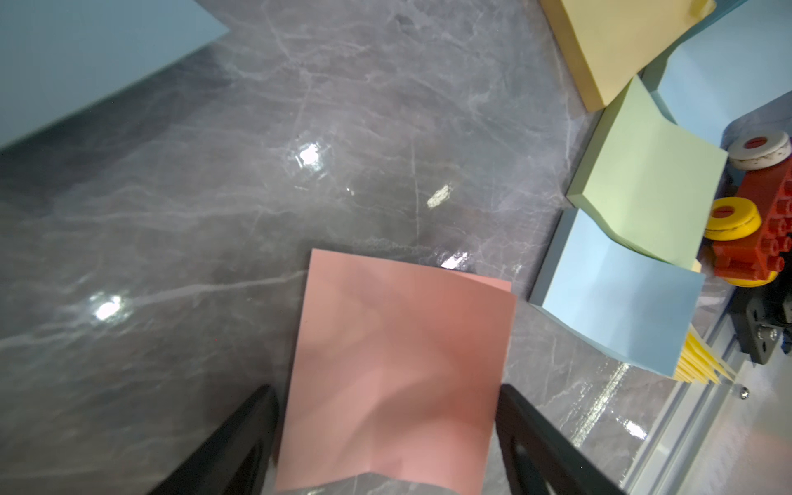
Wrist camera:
- How big is the sideways gap from the hand to the pink page located at <400, 359>, and which way in inches? Use signs: + is left.
= -0.2
- Which is in closer range of the fingertips, the green page located at <644, 182> or the blue page located at <620, 298>?
= blue page
- Teleop check — nudging the hand 1 inch forward, would it still be short of the pink page located at <400, 359>? Yes or no?
= No.
- How far do you have to raise or lower the gripper, in its own frame, to point straight at the pink page located at <400, 359> in inches? Use signs: + is up.
= +0.2
